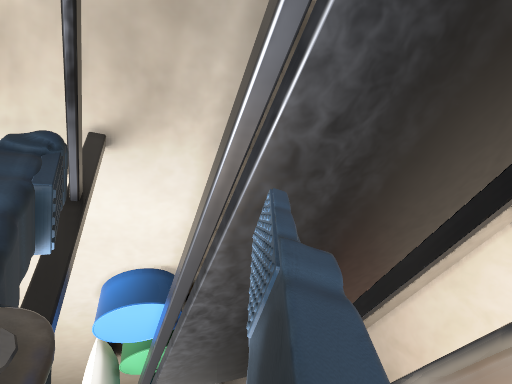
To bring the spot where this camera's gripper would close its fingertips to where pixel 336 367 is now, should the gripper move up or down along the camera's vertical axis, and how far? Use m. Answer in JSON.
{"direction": "down", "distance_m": 0.022}

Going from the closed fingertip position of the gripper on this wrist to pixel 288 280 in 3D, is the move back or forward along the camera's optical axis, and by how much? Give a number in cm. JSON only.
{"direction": "back", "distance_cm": 7.5}

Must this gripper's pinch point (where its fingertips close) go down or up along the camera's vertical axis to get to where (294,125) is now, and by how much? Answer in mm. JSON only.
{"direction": "up", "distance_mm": 153}

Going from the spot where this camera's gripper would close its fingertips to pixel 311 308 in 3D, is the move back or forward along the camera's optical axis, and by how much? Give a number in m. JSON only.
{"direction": "back", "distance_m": 0.083}

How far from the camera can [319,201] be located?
74.6 cm

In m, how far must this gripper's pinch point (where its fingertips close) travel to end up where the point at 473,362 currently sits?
0.181

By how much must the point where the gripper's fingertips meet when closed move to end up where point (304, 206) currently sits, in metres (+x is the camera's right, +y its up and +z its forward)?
(0.137, -0.030, 0.599)

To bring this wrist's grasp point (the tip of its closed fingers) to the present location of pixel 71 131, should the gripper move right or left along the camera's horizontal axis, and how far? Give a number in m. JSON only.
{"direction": "left", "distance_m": 0.356}

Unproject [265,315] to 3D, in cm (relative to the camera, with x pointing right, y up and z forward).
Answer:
(0.3, -3.7, 7.7)

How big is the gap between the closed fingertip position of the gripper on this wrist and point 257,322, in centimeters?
6.8

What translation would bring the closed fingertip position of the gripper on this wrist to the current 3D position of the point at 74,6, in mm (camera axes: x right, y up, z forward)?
(-270, 285, 239)

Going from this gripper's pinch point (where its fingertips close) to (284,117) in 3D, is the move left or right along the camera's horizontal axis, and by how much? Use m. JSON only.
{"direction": "right", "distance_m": 0.056}

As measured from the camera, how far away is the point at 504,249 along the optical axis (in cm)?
229.2

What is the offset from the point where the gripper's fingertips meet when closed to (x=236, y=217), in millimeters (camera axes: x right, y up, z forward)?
(-55, -57, 553)

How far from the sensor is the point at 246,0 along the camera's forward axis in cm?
69.9

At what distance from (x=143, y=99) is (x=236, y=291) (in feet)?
2.412

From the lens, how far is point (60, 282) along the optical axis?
1.516 ft

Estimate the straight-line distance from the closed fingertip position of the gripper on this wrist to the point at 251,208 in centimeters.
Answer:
54.6

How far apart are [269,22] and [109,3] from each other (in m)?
0.444

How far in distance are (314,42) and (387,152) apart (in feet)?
1.226
